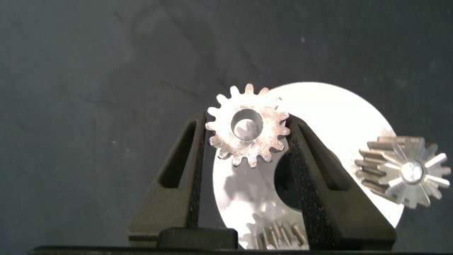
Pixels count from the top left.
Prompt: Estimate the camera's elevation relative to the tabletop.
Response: approx. 0.18 m

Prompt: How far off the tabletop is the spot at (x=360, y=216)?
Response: approx. 0.10 m

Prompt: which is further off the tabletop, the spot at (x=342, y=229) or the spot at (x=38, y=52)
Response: the spot at (x=342, y=229)

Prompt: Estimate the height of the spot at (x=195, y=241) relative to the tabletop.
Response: approx. 0.11 m

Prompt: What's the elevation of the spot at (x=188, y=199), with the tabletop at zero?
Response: approx. 0.10 m

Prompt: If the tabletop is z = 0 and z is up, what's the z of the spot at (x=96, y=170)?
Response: approx. 0.00 m

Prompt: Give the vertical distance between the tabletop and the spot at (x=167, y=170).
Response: approx. 0.09 m

